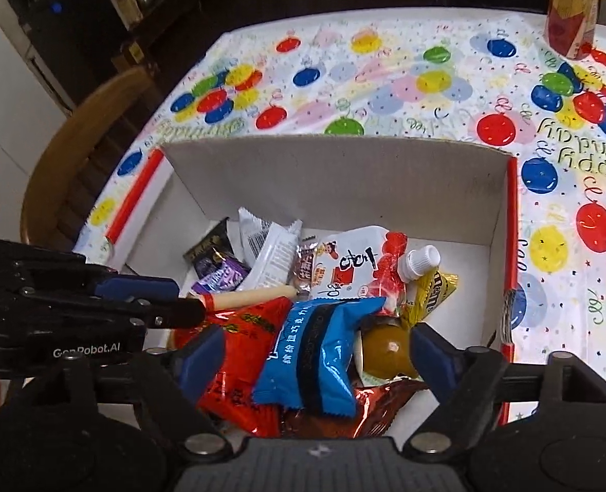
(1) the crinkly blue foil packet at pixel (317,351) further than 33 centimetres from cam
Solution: no
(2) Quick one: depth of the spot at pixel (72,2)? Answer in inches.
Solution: 62 inches
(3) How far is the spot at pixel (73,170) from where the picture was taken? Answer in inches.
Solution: 24 inches
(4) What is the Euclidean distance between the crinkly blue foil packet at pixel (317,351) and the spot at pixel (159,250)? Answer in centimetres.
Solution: 18 centimetres
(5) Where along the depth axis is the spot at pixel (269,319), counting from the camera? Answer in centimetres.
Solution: 26 centimetres
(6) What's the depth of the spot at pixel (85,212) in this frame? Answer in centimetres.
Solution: 64 centimetres
